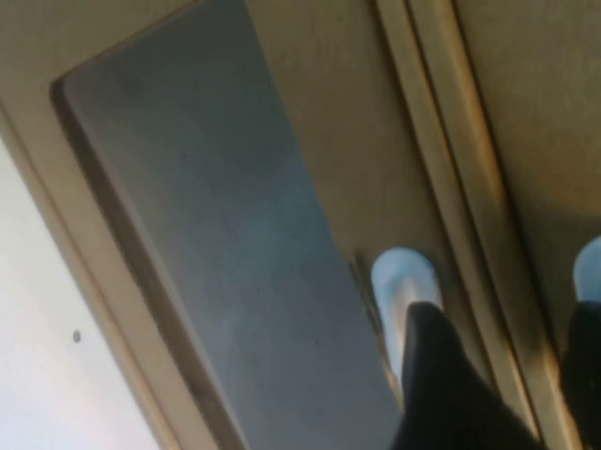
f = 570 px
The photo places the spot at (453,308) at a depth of 12.8 cm.
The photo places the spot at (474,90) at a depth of 10.6 cm.
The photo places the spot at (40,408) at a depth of 19.0 cm.
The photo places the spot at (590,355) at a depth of 10.9 cm.
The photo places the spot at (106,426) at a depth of 20.8 cm.
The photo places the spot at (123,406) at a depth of 21.4 cm.
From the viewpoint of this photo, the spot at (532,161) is 10.7 cm away.
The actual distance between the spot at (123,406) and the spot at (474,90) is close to 17.2 cm.
